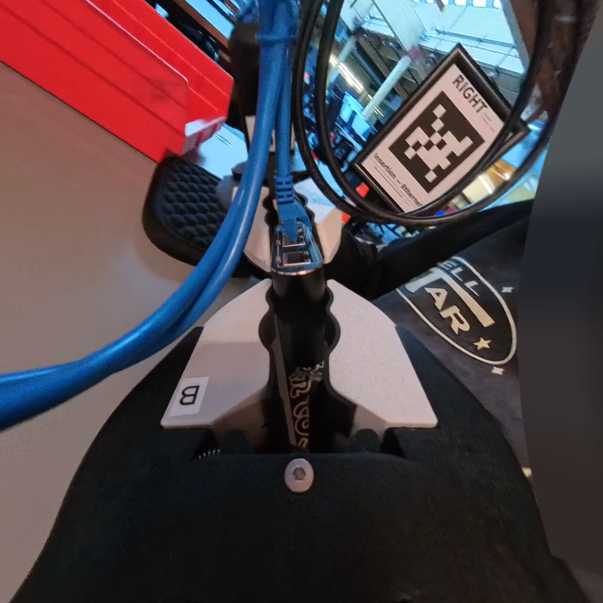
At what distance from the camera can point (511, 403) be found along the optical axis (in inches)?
7.12

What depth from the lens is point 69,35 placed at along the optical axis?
236 millimetres

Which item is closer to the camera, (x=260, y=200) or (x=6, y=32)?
(x=260, y=200)

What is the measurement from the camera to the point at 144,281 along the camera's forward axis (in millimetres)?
206

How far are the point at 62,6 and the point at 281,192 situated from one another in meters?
0.310

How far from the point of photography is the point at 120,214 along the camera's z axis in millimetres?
233

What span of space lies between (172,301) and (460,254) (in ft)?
1.021

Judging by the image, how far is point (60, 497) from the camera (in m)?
0.113

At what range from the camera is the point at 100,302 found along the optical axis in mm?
175

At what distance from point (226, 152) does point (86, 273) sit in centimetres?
40.2

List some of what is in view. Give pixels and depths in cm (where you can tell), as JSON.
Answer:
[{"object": "framed marker card", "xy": [434, 130], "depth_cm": 58.6}, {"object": "red bin", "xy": [114, 81], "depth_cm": 25.9}, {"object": "blue cord", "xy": [287, 202]}, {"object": "black switch", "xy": [295, 258], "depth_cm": 10.7}]

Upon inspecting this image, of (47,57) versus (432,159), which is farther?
(432,159)

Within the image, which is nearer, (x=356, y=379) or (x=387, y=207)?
(x=356, y=379)

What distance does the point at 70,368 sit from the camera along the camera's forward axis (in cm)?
6.1

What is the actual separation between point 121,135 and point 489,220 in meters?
0.447

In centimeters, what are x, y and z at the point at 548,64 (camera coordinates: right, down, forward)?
(338.7, -325.4, 346.9)

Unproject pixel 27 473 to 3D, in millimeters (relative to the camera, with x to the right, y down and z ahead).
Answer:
(-121, 76, 112)

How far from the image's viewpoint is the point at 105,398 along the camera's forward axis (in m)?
0.145
